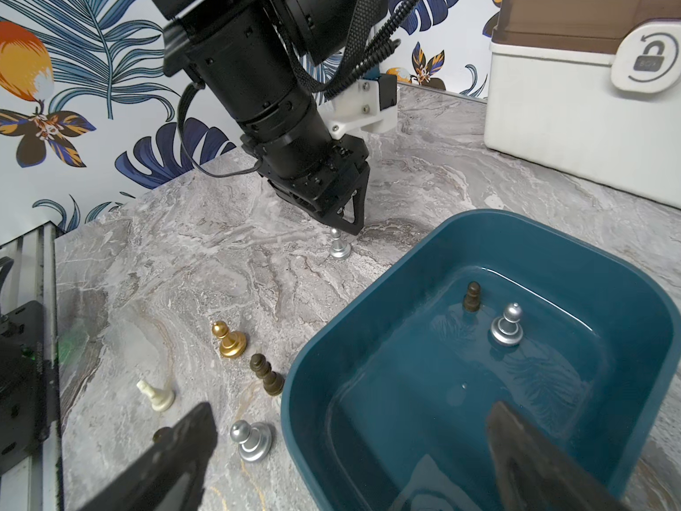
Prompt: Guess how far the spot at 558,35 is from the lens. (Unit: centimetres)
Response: around 29.9 cm

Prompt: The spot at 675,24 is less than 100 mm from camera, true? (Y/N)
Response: N

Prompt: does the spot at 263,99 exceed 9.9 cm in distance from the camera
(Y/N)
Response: Y

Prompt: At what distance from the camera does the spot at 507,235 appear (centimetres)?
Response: around 26.2 cm

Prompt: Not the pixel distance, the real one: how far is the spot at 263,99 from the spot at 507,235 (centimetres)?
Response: around 22.7 cm

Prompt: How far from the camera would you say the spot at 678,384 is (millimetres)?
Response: around 205 mm

